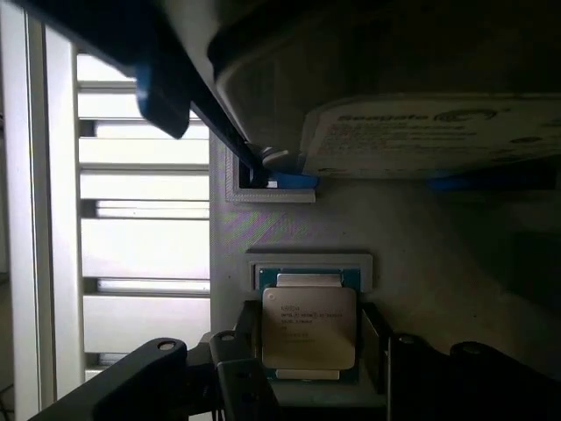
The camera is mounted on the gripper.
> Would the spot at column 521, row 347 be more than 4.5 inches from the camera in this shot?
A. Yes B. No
A. Yes
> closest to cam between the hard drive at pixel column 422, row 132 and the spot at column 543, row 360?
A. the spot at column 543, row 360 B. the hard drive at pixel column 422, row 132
B. the hard drive at pixel column 422, row 132
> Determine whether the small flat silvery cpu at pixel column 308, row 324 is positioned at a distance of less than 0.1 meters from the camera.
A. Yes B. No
B. No
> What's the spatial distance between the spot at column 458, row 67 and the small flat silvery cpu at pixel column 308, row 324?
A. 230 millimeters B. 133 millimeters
B. 133 millimeters
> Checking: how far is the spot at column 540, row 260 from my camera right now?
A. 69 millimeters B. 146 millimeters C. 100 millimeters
B. 146 millimeters
